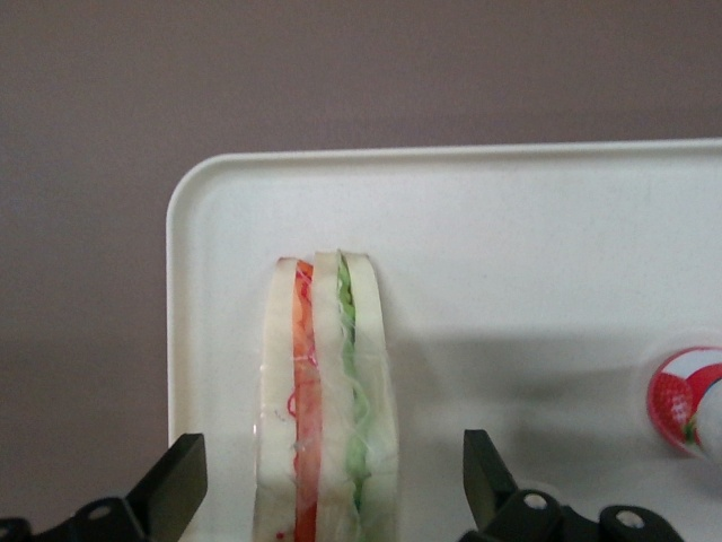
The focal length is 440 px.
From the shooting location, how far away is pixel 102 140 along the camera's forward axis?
0.779ft

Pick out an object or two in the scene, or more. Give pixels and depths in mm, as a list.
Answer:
- red-lidded yogurt cup [688,401]: 178 mm
- wrapped sandwich [327,395]: 153 mm
- cream tray [542,248]: 208 mm

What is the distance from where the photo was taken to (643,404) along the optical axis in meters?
0.203

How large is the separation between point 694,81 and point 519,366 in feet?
0.508

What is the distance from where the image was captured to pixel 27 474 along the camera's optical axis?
0.805ft

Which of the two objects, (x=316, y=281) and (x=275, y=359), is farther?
(x=316, y=281)

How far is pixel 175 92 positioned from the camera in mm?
232

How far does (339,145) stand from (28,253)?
0.605 ft

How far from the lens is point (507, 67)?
212 millimetres

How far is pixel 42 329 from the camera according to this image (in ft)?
0.798

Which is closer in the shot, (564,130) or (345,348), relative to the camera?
(345,348)

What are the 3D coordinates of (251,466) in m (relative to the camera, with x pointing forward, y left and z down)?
(0.226, 0.059, 0.098)

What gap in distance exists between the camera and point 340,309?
0.177 metres

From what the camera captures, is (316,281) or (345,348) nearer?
(345,348)

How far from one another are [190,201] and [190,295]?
0.048 metres

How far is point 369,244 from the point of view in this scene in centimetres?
21.7

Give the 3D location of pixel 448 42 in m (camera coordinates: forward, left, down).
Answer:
(0.215, -0.042, -0.116)

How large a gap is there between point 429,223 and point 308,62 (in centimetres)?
10.3
